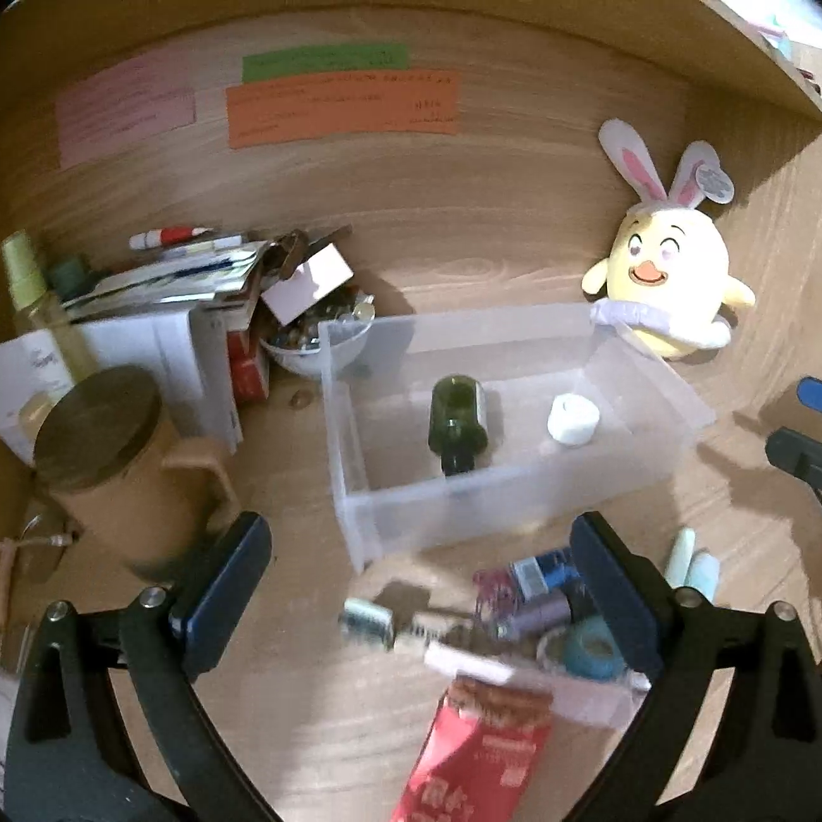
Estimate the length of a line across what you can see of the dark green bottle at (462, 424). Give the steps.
Real span ≈ 4.0 cm
Edges: (429, 426), (486, 423)
Span in pixels = √((486 − 429)² + (426 − 423)²) = 57 px
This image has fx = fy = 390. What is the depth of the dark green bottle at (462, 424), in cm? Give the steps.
Depth = focal length × real span / span in pixels = 390 × 4.0 / 57 = 27.4 cm
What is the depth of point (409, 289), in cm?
40.6
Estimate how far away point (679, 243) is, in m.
0.308
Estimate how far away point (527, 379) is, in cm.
36.4
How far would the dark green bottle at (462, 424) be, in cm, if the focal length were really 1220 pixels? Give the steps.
Depth = focal length × real span / span in pixels = 1220 × 4.0 / 57 = 85.6 cm
